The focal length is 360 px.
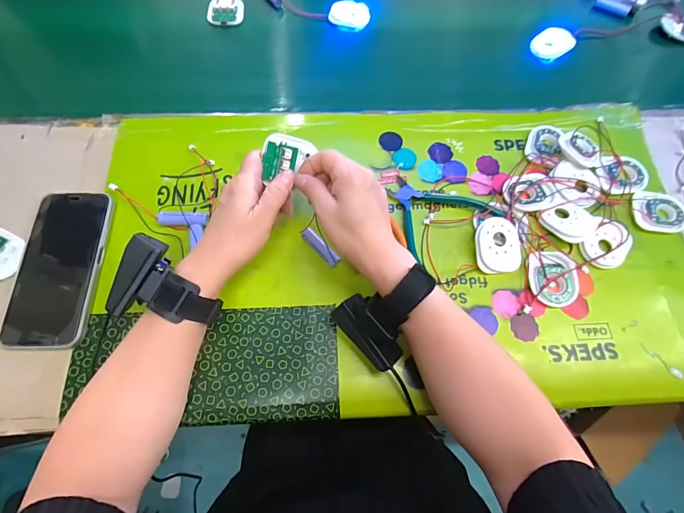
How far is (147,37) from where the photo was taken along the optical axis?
2.820ft

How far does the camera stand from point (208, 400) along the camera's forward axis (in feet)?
1.083

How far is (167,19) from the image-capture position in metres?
0.814

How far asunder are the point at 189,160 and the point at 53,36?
0.747 m

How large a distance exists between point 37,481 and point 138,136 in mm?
344

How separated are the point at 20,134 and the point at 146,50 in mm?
600

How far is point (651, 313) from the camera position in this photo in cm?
36.7

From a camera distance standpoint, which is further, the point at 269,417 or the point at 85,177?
the point at 85,177

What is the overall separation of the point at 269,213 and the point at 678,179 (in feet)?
1.568

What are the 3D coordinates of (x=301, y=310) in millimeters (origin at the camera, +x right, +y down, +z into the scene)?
(-40, 54, 363)

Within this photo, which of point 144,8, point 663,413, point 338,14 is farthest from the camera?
point 663,413

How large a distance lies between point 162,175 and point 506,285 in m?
0.397

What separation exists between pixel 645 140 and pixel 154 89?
1079 millimetres

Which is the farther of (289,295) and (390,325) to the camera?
(289,295)

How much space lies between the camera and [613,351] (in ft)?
1.150

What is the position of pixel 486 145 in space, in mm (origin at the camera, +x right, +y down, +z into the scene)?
(175, -134, 438)

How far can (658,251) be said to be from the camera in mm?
391

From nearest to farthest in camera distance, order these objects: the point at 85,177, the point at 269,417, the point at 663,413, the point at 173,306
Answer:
the point at 173,306, the point at 269,417, the point at 85,177, the point at 663,413

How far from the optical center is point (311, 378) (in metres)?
0.337

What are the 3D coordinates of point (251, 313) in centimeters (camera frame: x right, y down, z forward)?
(-9.1, 5.7, 36.1)

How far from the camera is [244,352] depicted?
0.346 m

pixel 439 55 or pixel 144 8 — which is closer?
pixel 439 55

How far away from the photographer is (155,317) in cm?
29.7
